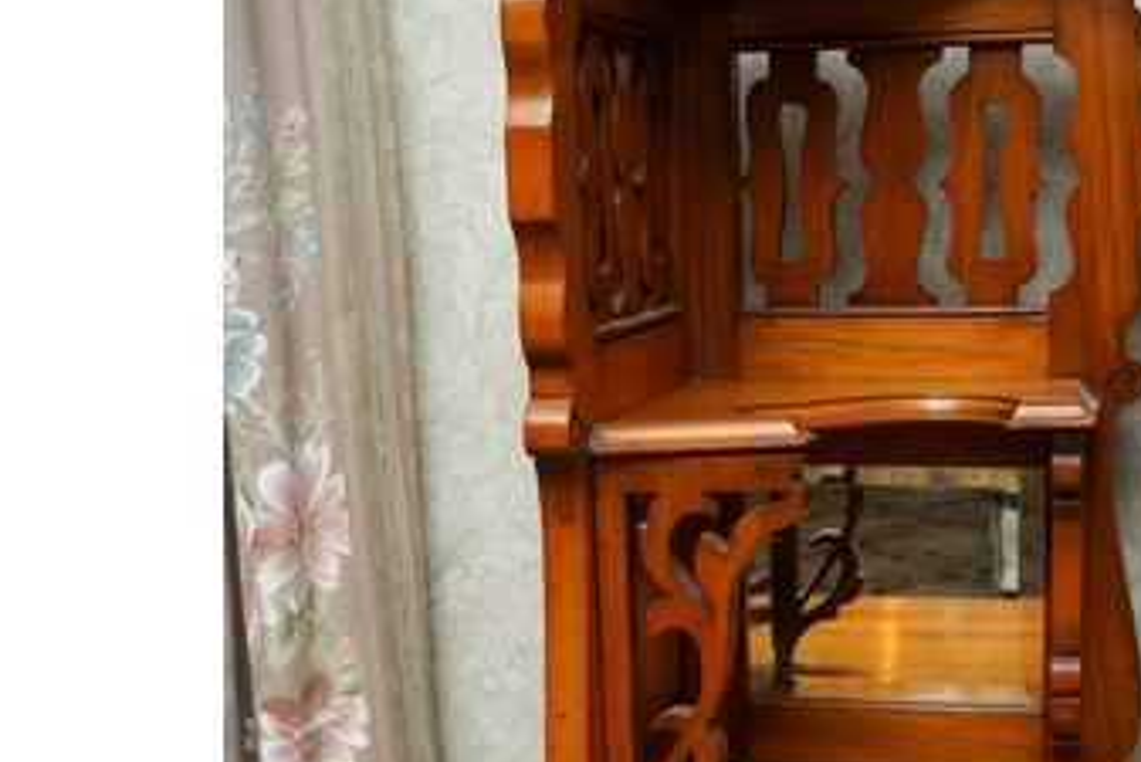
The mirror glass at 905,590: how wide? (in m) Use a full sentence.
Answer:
In reality, the mirror glass at 905,590 is 0.159 meters wide.
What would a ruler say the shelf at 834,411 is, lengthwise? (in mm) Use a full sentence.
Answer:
Measured along its longest side, the shelf at 834,411 is about 241 millimeters.
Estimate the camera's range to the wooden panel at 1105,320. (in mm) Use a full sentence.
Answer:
The distance from the camera to the wooden panel at 1105,320 is 1509 millimeters.
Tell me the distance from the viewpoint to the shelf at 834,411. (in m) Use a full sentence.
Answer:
The depth of the shelf at 834,411 is 1.418 meters.
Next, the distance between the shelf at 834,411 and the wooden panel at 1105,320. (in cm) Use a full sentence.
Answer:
The segment joining the shelf at 834,411 and the wooden panel at 1105,320 has a length of 17.5 centimeters.
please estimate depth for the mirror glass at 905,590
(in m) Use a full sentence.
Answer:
From where the picture was taken, the mirror glass at 905,590 is about 1.536 meters away.
